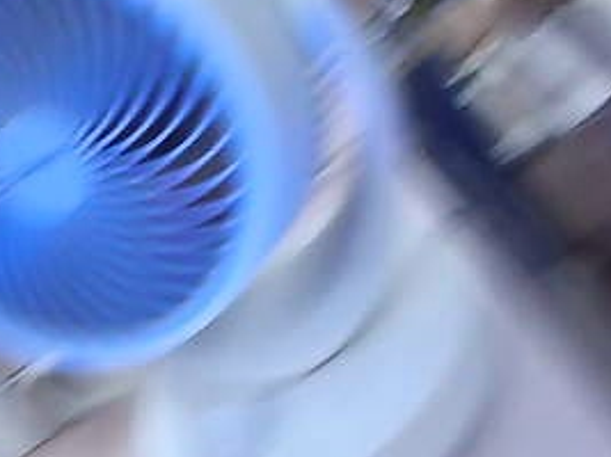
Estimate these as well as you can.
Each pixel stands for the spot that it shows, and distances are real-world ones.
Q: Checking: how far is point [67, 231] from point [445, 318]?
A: 0.20 m
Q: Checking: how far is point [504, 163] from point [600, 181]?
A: 0.31 m
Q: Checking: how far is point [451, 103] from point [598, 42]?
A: 0.28 m
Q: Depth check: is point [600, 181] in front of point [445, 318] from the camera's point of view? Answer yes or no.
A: no
